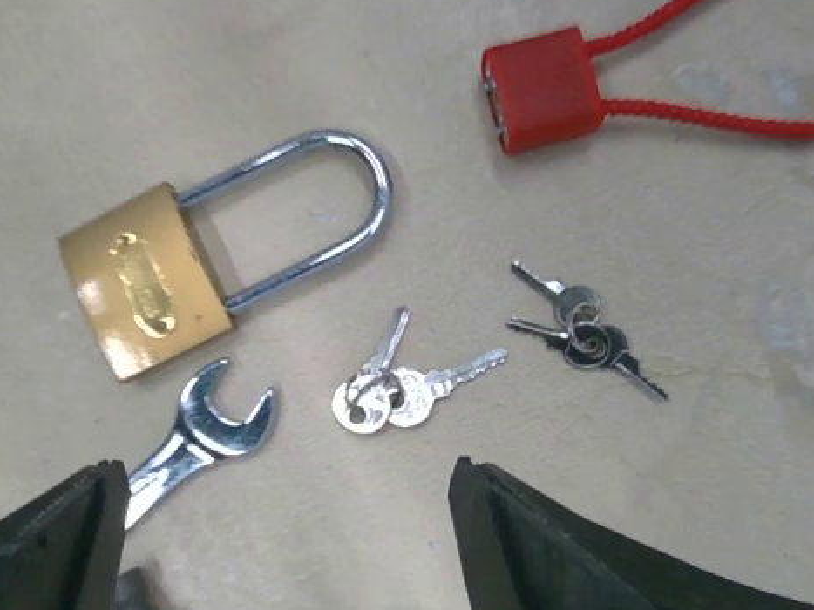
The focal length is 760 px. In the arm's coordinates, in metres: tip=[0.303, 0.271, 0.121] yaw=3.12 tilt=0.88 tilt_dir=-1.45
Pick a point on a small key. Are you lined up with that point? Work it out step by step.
Small key: at (427, 387)
Going straight down, the gripper lands at: (349, 413)
Error right in the picture: about 0.027 m
Error up in the picture: about 0.009 m
Picture right, in the arm's axes = (cos(yaw), sin(yaw)) = (cos(3.12), sin(3.12)) = (-1.000, 0.022)
Picture up, in the arm's axes = (-sin(yaw), cos(yaw)) = (-0.022, -1.000)
Move = error right * picture right + error up * picture up = 0.027 * (-1.000, 0.022) + 0.009 * (-0.022, -1.000) = (-0.027, -0.008) m
Target = tip + move = (0.303, 0.271) + (-0.027, -0.008) = (0.276, 0.263) m
Length of the move = sqrt((-0.027)^2 + (-0.008)^2) = 0.028 m
Lined up (within 0.02 m)? 0.028 >= 0.02, so no
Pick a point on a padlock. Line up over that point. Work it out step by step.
Padlock: at (156, 309)
Going straight down, the gripper lands at: (349, 413)
Error right in the picture: about -0.064 m
Error up in the picture: about 0.035 m
Picture right, in the arm's axes = (cos(yaw), sin(yaw)) = (cos(3.12), sin(3.12)) = (-1.000, 0.022)
Picture up, in the arm's axes = (-sin(yaw), cos(yaw)) = (-0.022, -1.000)
Move = error right * picture right + error up * picture up = -0.064 * (-1.000, 0.022) + 0.035 * (-0.022, -1.000) = (0.063, -0.036) m
Target = tip + move = (0.303, 0.271) + (0.063, -0.036) = (0.366, 0.235) m
Length of the move = sqrt(0.063^2 + (-0.036)^2) = 0.073 m
Lined up already (within 0.02 m)? 0.073 >= 0.02, so no
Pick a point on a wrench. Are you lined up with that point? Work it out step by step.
Wrench: at (208, 438)
Going straight down, the gripper lands at: (349, 413)
Error right in the picture: about -0.048 m
Error up in the picture: about -0.009 m
Picture right, in the arm's axes = (cos(yaw), sin(yaw)) = (cos(3.12), sin(3.12)) = (-1.000, 0.022)
Picture up, in the arm's axes = (-sin(yaw), cos(yaw)) = (-0.022, -1.000)
Move = error right * picture right + error up * picture up = -0.048 * (-1.000, 0.022) + (-0.009) * (-0.022, -1.000) = (0.048, 0.008) m
Target = tip + move = (0.303, 0.271) + (0.048, 0.008) = (0.351, 0.279) m
Length of the move = sqrt(0.048^2 + 0.008^2) = 0.049 m
Lined up (within 0.02 m)? 0.049 >= 0.02, so no
